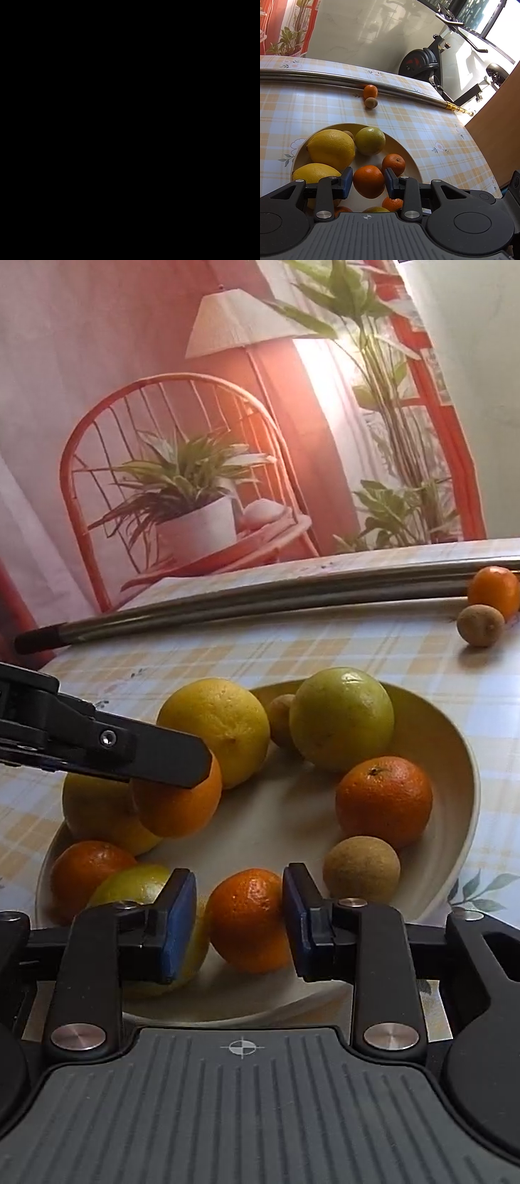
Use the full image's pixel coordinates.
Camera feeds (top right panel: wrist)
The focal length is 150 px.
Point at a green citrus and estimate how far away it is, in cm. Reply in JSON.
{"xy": [370, 141], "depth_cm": 21.9}
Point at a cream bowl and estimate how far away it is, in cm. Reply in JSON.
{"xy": [411, 165], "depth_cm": 24.3}
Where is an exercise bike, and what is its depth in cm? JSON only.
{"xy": [426, 60], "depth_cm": 108.4}
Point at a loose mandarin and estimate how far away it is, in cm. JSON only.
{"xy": [370, 91], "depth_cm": 33.8}
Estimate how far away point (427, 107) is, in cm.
45.6
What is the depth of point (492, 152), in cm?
40.9
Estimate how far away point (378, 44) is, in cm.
129.2
